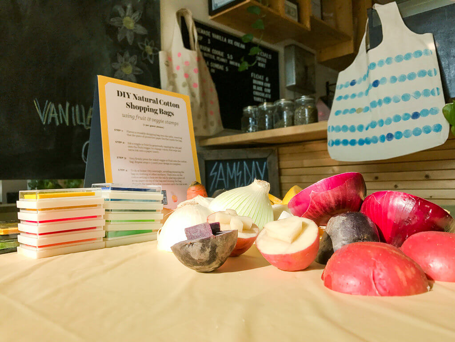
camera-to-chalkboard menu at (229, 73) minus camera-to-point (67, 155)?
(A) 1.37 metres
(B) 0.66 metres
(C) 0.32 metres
(B)
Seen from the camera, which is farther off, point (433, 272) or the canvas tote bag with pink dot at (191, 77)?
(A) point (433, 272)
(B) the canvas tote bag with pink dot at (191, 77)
(B)
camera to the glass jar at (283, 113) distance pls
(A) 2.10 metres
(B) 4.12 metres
(A)
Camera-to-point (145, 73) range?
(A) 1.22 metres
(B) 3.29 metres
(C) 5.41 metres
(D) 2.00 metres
(D)
